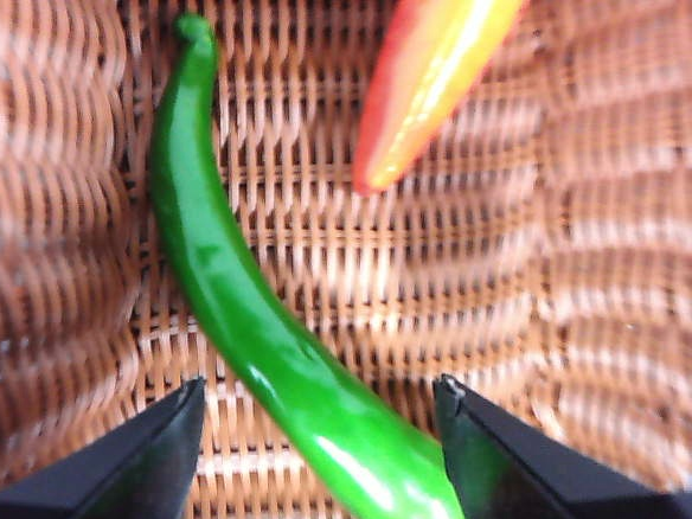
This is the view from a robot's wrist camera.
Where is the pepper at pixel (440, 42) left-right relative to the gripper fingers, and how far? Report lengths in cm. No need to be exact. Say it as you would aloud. right by three centimetres
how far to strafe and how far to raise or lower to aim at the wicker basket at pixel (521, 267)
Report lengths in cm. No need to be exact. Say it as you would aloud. right by seven centimetres / up by one centimetre
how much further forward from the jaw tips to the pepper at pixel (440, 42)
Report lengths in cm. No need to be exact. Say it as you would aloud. five centimetres
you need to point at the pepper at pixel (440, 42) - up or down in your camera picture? up
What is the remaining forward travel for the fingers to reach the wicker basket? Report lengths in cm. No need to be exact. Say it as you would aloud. six centimetres
